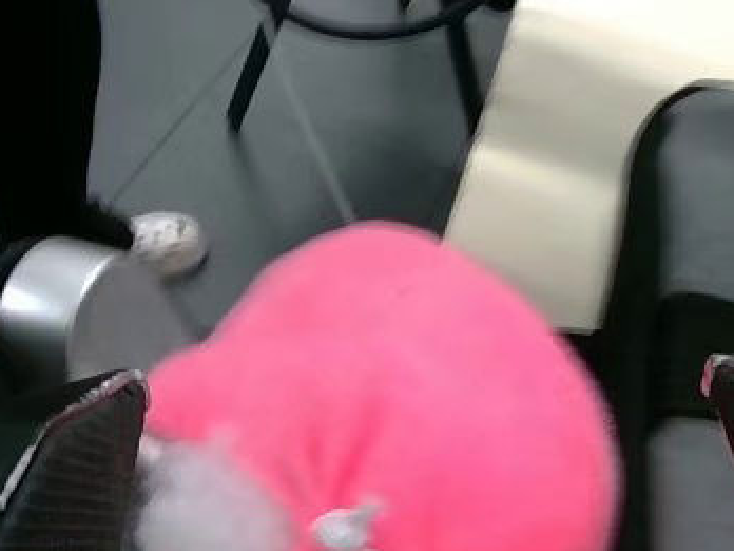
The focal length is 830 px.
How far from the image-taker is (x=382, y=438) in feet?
0.45

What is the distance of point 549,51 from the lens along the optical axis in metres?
0.33

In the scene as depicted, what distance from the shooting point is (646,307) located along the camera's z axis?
0.666ft

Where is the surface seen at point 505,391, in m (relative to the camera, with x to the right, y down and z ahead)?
(0.025, 0.021, 0.148)

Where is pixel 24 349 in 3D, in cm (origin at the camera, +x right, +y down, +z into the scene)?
(-13.9, 3.0, 33.3)

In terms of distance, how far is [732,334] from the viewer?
0.19 metres

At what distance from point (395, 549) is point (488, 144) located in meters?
0.18

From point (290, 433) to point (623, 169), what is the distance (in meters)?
0.18

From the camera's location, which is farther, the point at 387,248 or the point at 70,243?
the point at 70,243

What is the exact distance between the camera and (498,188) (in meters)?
0.27

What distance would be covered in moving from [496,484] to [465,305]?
39mm

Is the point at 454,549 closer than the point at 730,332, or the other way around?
the point at 454,549

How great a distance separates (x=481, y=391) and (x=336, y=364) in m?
0.03

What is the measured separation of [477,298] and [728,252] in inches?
3.09

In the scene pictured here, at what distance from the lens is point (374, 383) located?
0.14 m

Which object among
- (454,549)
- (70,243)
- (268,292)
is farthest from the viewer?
(70,243)

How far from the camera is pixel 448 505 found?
0.13 meters

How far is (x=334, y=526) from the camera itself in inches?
4.93

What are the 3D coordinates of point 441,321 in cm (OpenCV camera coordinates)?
(1.4, 0.9, 15.8)

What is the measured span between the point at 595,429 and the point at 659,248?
0.08 m

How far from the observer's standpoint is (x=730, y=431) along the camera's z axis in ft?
0.33

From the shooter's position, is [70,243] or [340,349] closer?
[340,349]

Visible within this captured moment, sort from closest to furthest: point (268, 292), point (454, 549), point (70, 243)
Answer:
point (454, 549), point (268, 292), point (70, 243)
